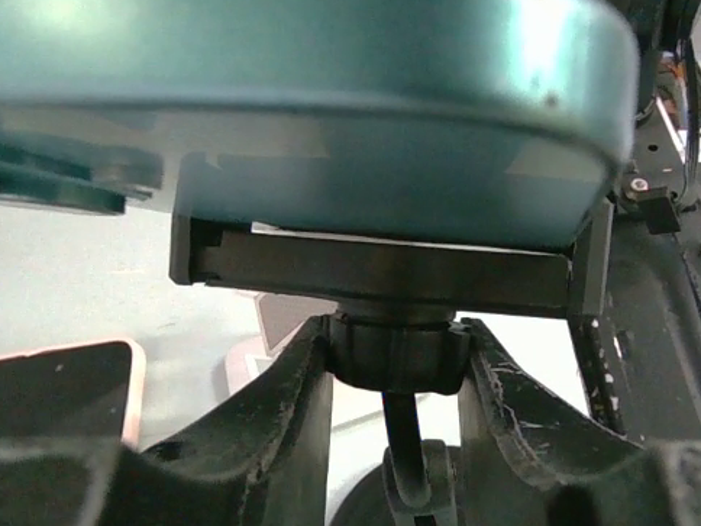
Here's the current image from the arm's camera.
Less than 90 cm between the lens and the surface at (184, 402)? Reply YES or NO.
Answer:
YES
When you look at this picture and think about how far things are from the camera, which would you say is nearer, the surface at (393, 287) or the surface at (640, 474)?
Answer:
surface at (640, 474)
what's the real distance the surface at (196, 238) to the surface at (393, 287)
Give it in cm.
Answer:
4.3
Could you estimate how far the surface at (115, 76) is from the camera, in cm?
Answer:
5.0
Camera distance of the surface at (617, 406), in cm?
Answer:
30.3
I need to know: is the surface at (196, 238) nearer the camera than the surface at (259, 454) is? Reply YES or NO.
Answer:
NO
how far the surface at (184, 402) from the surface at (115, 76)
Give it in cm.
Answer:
32.4
